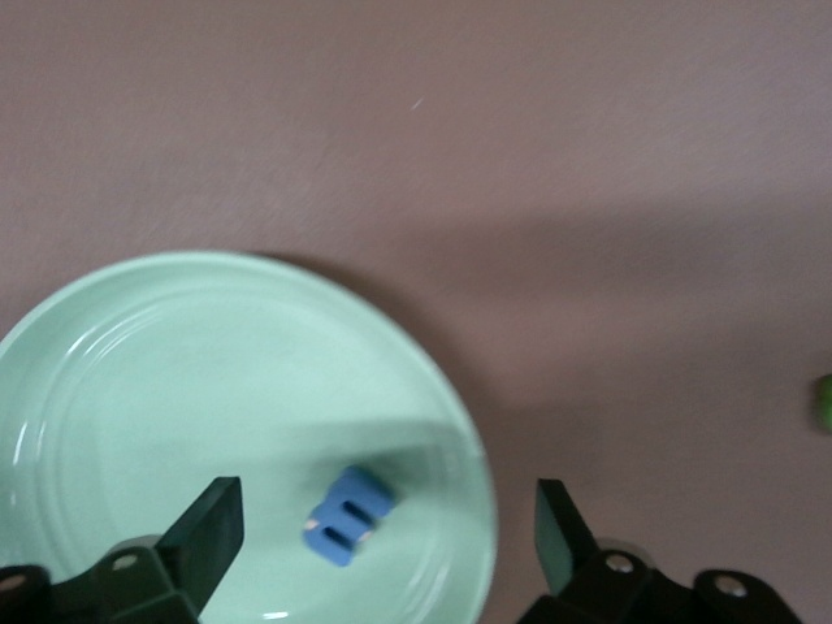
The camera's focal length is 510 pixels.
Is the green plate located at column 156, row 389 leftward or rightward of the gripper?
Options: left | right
left

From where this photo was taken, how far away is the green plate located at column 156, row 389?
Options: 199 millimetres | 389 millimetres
199 millimetres

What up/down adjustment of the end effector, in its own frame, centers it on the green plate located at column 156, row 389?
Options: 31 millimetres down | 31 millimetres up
31 millimetres up

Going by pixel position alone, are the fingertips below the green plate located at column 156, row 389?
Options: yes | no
yes

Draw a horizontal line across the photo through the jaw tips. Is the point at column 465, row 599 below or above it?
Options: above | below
below

